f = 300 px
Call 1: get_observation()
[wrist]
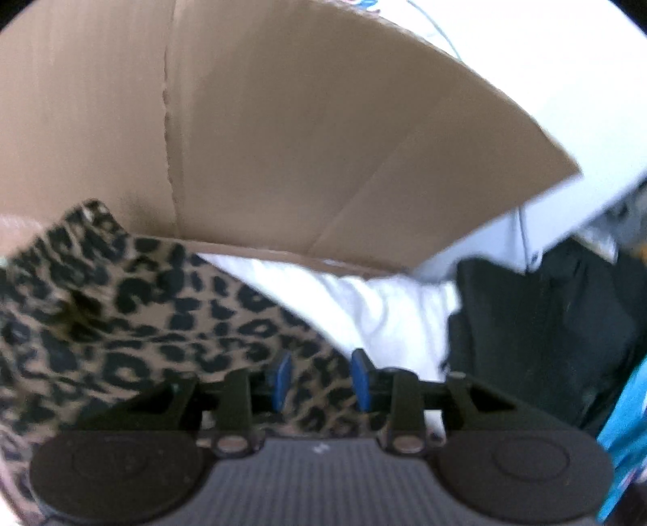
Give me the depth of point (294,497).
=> Point (294,497) sits about 4.5 cm away.
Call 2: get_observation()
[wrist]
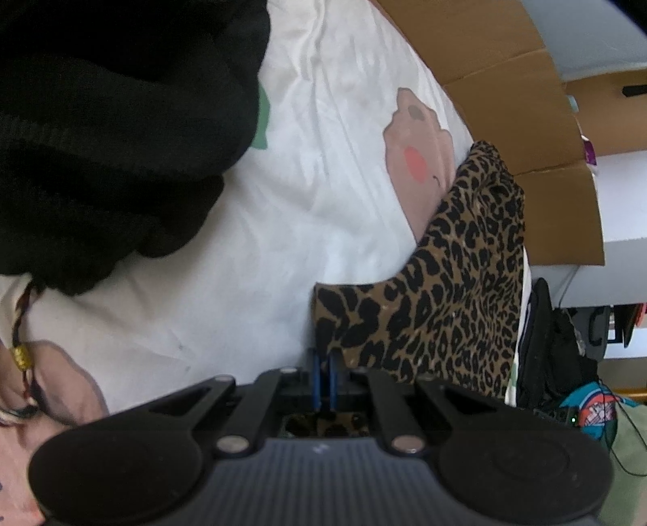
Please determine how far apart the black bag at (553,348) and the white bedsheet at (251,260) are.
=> Somewhere around 86.3 cm.
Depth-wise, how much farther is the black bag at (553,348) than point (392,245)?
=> Just about 39.3 cm.
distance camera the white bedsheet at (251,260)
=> It's roughly 15.4 cm from the lens.
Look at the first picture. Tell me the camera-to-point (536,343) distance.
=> The camera is 28.2 cm from point (536,343).
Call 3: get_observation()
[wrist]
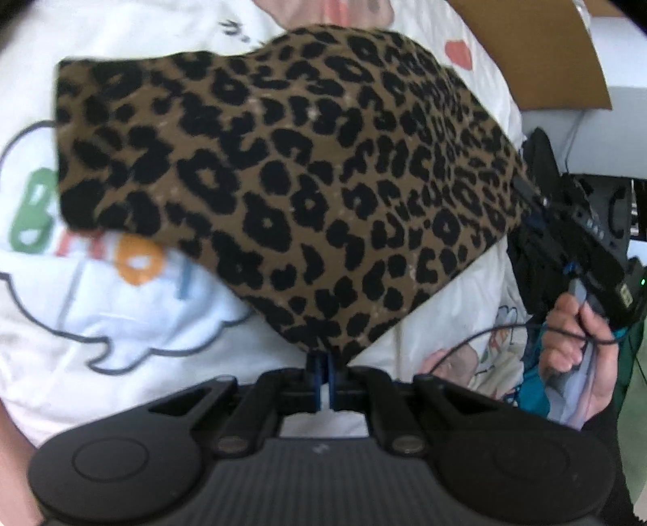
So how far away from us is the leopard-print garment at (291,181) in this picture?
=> I'd say 15.0 cm.
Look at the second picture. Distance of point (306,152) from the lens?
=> Somewhere near 18.0 cm.
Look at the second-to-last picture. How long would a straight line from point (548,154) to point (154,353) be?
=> Estimated: 62.1 cm.
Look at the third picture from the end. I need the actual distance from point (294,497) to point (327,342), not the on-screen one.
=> About 16.4 cm, straight-line.
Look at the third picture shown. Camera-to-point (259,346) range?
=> It's roughly 16.5 cm from the lens.
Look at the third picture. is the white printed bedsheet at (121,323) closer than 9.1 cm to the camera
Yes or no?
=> No
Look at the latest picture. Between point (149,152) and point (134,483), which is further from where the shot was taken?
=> Point (149,152) is more distant.
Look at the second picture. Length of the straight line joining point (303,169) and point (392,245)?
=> About 9.5 cm apart.
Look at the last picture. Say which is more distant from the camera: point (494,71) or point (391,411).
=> Point (494,71) is farther.
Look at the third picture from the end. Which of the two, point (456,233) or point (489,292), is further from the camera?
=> Point (489,292) sits farther back.
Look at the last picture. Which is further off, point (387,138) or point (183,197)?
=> It would be point (387,138).
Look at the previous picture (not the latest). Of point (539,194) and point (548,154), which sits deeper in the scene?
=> I think point (539,194).
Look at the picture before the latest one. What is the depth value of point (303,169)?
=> It's roughly 17.8 cm from the lens.
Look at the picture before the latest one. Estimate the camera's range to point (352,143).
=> Depth: 21.1 cm.
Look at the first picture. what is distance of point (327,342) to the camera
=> It's 20.9 cm away.
